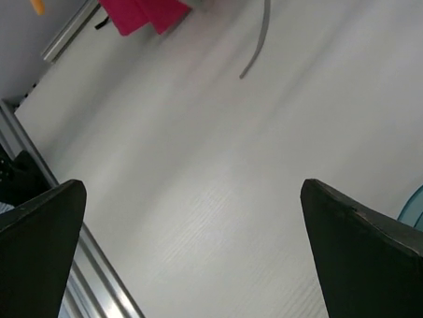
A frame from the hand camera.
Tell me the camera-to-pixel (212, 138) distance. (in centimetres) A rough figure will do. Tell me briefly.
Pixel (212, 138) sits about 53 centimetres away.
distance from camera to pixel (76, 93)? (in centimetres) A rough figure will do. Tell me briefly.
Looks like 71 centimetres.
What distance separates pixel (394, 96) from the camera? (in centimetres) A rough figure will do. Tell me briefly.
I'd say 44 centimetres.
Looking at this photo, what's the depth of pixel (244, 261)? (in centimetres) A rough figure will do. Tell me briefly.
Maybe 45 centimetres.
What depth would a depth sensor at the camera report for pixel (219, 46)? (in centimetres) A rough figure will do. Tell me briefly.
Somewhere near 59 centimetres.
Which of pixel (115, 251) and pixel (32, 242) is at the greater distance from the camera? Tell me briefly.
The farther one is pixel (115, 251).
